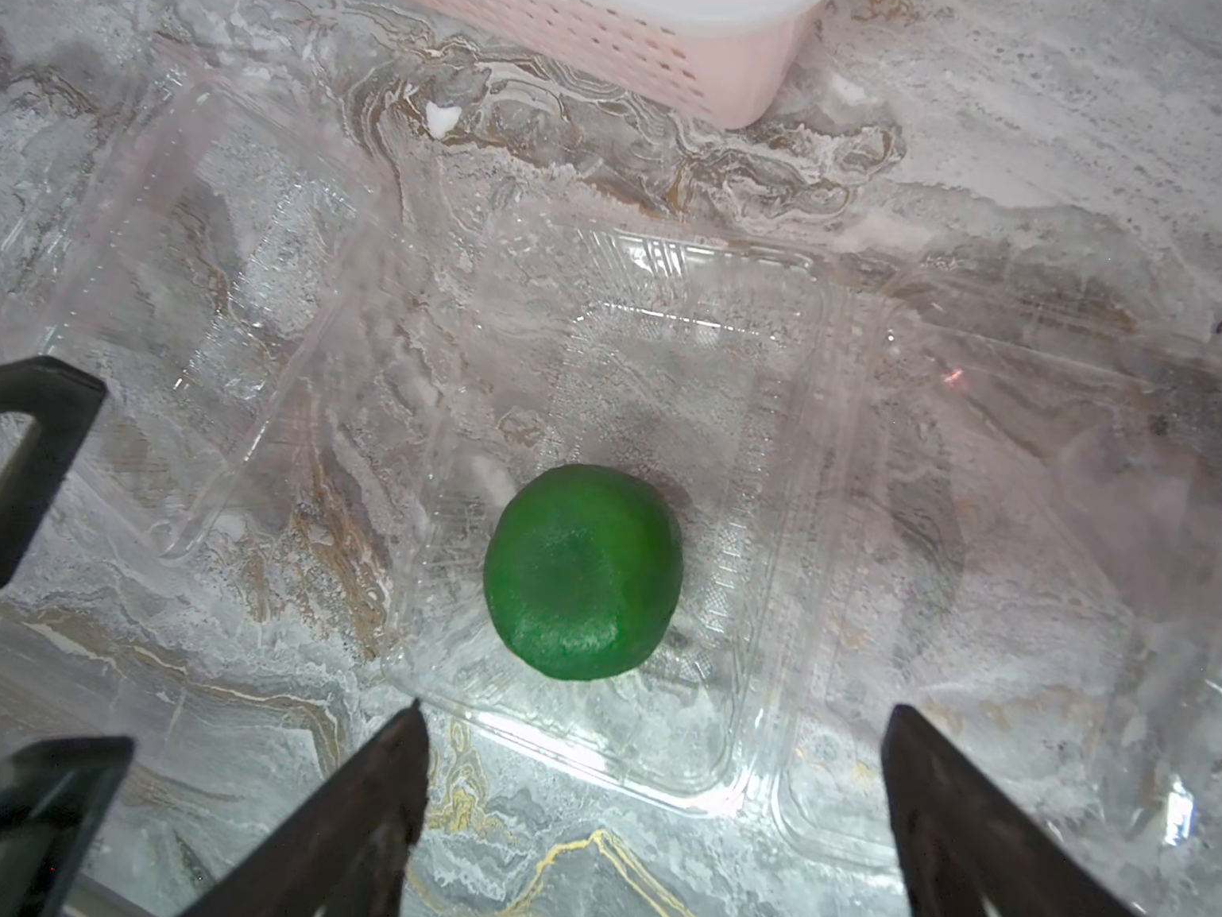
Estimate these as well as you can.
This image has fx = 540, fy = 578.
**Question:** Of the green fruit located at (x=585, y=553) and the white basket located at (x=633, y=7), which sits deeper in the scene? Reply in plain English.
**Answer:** Ranking the green fruit located at (x=585, y=553) and the white basket located at (x=633, y=7) by depth, the farther comes out as the green fruit.

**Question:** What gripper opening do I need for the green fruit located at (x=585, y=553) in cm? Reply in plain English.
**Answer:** To grasp the green fruit located at (x=585, y=553), the gripper must open about 7 cm.

